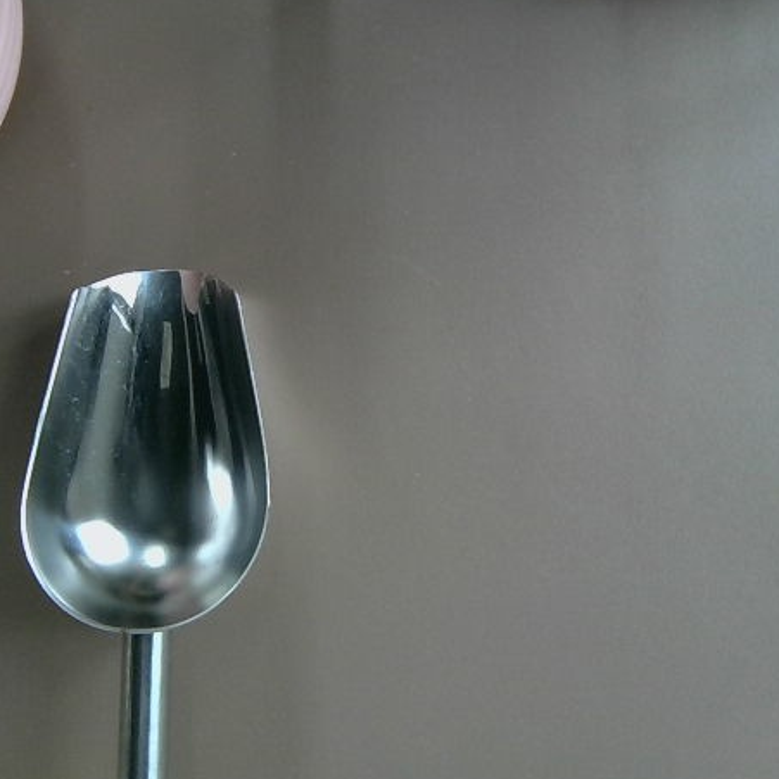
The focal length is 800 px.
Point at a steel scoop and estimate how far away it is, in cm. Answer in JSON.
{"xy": [145, 481], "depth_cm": 32.5}
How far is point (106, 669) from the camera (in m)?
0.354
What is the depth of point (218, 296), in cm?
33.9
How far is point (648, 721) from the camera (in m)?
0.345
